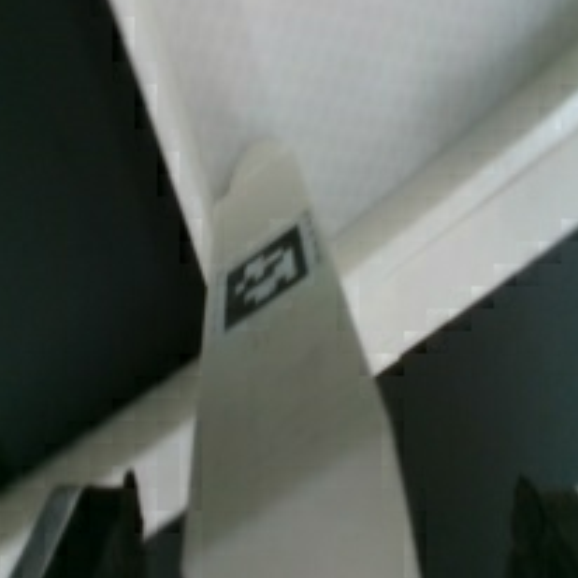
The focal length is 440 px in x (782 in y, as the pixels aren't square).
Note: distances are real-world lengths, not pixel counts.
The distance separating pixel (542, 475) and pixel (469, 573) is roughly 4.9 centimetres.
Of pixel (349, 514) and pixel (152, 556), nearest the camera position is pixel (349, 514).
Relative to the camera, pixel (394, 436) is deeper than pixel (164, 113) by 7.5 centimetres.
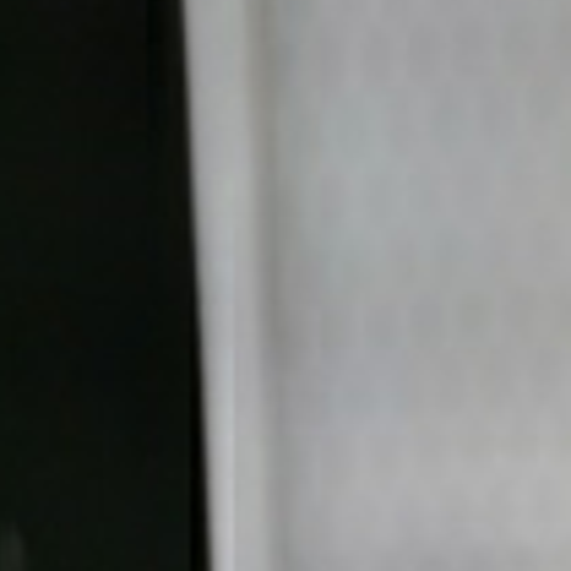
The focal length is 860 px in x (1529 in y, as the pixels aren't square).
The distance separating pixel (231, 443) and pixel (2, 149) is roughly 4.2 centimetres.
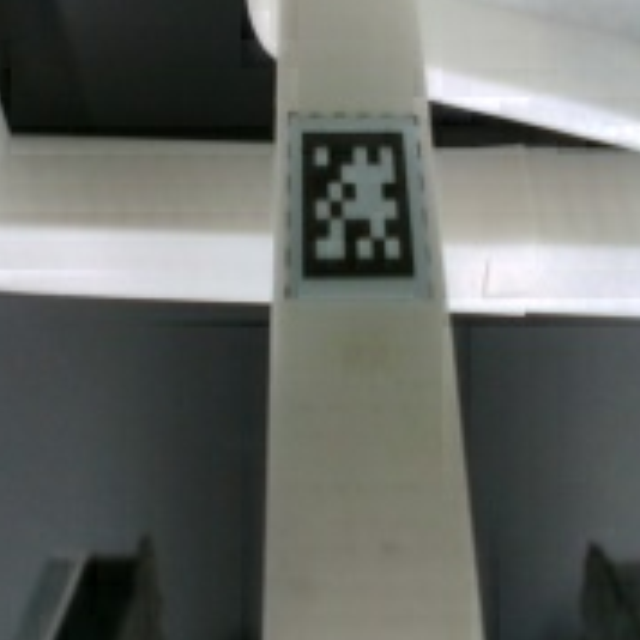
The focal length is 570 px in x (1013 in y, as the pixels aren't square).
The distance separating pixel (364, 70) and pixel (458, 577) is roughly 6.1 centimetres.
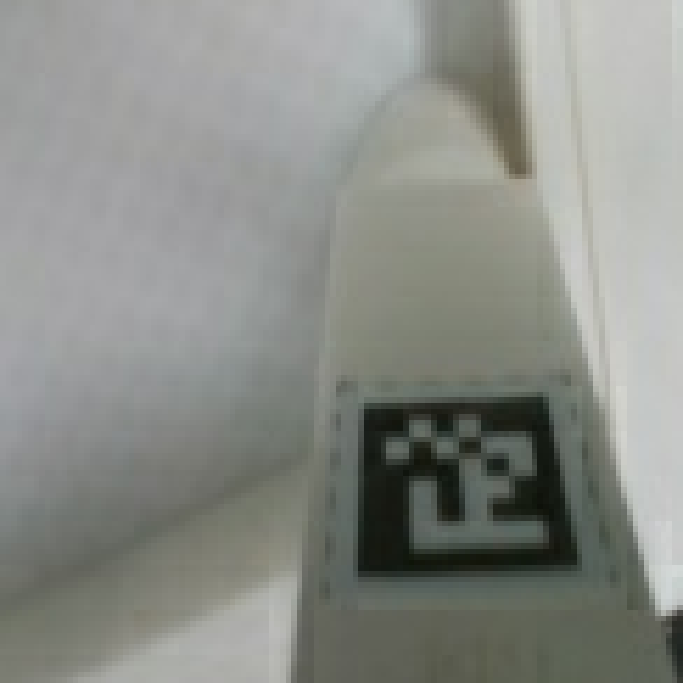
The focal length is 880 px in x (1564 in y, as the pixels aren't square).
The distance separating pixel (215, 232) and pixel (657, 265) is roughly 8.3 centimetres.
